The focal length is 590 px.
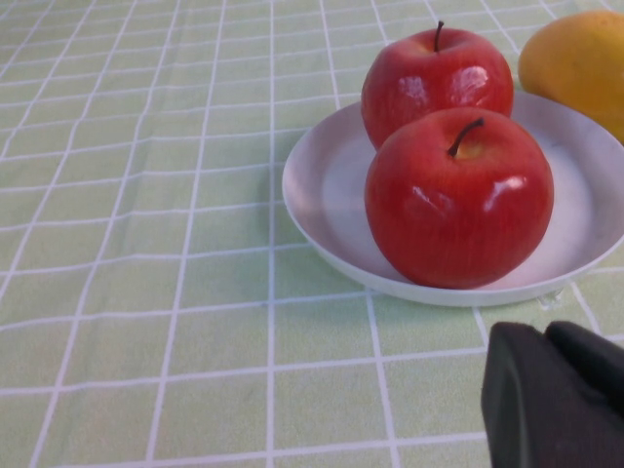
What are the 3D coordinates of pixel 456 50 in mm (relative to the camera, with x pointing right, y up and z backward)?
(73, 95, -292)

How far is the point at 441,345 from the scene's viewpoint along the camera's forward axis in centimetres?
25.7

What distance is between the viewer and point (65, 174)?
390 mm

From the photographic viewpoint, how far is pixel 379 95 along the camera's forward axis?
30.6cm

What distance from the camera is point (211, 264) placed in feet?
1.02

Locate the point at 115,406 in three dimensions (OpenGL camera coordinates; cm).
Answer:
(-8.2, -7.0, -25.2)

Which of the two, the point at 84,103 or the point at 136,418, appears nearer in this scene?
the point at 136,418

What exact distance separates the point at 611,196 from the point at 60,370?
0.28 m

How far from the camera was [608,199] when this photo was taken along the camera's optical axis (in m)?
0.30

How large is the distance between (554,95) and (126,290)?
27.0 centimetres

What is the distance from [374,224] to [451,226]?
0.04 meters

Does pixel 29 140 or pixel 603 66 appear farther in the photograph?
pixel 29 140

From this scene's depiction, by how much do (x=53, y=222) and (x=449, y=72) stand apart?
0.24 meters

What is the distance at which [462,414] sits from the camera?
0.760 feet

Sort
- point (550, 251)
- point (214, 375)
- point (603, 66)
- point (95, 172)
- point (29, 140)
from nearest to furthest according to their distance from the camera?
point (214, 375) → point (550, 251) → point (603, 66) → point (95, 172) → point (29, 140)

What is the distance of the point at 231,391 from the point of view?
0.25 metres

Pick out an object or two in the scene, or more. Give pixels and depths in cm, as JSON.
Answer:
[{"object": "white plate", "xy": [327, 190], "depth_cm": 34.3}, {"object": "mango", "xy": [575, 63], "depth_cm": 34.0}]

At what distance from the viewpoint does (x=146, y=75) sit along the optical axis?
0.49m
